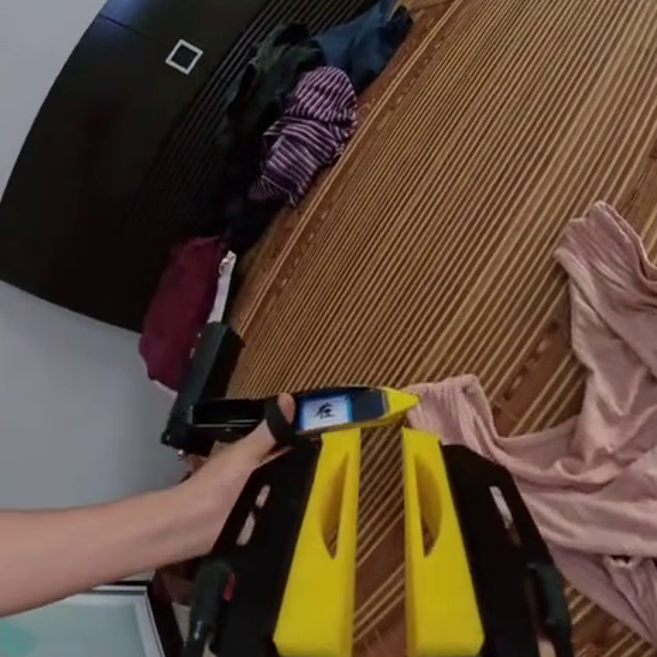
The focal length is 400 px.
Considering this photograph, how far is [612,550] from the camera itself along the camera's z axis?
164 millimetres

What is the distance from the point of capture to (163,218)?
84.7cm

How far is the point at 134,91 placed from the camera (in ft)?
2.365

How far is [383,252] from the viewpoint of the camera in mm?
415

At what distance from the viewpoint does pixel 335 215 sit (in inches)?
19.91

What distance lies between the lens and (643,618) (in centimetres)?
13.6

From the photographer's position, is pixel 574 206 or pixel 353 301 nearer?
pixel 574 206

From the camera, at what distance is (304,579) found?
64 millimetres

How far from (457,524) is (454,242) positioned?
1.018 ft

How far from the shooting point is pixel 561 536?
19.1cm

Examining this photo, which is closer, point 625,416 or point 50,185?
point 625,416

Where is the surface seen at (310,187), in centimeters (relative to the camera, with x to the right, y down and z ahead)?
(-3.0, -21.2, 58.6)

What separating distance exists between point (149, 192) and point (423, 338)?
29.18 inches

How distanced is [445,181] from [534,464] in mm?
284

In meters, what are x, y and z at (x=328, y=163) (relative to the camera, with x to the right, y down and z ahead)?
(-0.004, -0.243, 0.567)

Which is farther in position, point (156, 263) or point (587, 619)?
point (156, 263)

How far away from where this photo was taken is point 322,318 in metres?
0.453

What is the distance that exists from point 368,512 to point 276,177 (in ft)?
1.619

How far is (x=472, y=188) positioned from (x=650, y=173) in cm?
16.2

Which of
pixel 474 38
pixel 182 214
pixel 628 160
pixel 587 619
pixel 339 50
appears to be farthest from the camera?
pixel 182 214

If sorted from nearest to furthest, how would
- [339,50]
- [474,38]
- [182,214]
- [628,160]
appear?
[628,160], [474,38], [339,50], [182,214]

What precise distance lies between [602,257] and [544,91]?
0.200 metres

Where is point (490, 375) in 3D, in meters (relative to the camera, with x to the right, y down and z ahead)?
(0.121, 0.033, 0.280)
